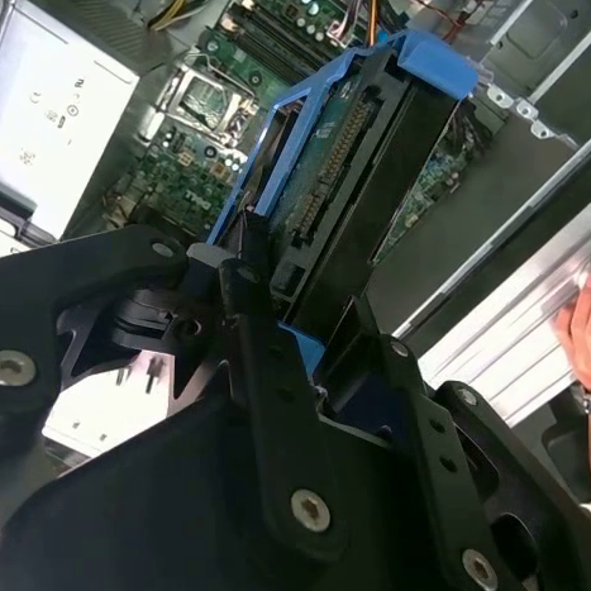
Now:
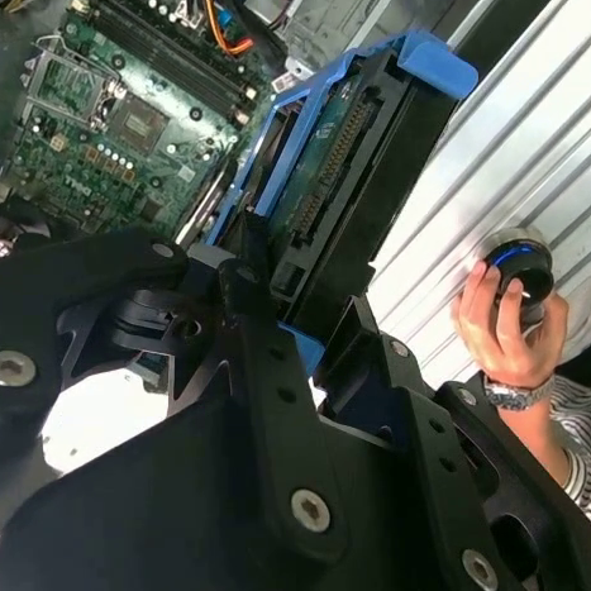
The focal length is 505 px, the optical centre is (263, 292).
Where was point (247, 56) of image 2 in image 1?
hidden
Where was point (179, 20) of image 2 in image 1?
[327, 40]
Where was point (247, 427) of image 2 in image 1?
on the gripper
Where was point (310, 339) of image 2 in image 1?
moved
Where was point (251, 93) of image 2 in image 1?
hidden
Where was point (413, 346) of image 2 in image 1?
[508, 357]
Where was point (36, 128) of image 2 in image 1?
[165, 143]
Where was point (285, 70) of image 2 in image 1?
hidden
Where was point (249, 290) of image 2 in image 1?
on the gripper
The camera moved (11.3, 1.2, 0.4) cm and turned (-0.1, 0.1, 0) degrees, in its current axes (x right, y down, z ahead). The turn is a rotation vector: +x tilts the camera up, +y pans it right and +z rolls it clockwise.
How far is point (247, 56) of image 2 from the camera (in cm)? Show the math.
Match in image 1: hidden, so can't triangulate
Estimated depth ≈ 40.1 cm
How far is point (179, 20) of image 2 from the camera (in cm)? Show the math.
Match in image 1: (327, 40)
Lens distortion: small
With the camera's turn undone = (327, 40) rotated by (0.1, -0.1, 0) degrees = (326, 39)
Shift in x = 326 − 179 = 147 px
Pixels from centre = 326 − 263 = 63 px
Depth = (focal length × move right − pixels from centre × move ahead) / shift = (505 × 11.3 − 63 × 0.4) / 147 = (5706.5 − 25.2) / 147 = 5681.3 / 147 = 38.6 cm
